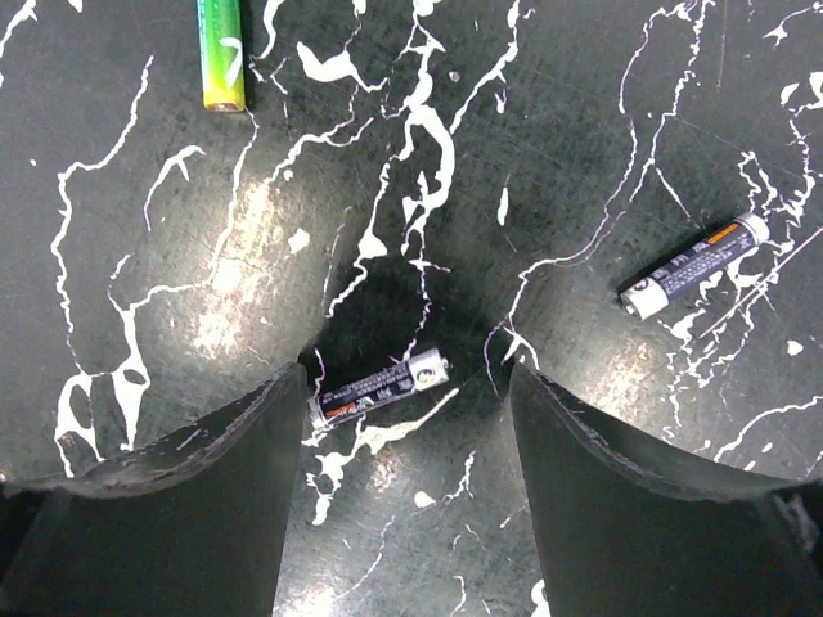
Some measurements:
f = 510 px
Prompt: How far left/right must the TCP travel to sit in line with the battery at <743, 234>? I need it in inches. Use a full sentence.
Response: The horizontal offset in the image from the tool tip to the battery at <743, 234> is 3.7 in to the right.

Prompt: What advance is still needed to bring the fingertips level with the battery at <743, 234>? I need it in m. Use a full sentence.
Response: The forward offset of the battery at <743, 234> from the gripper's fingertips along the gripper's pointing direction is 0.024 m.

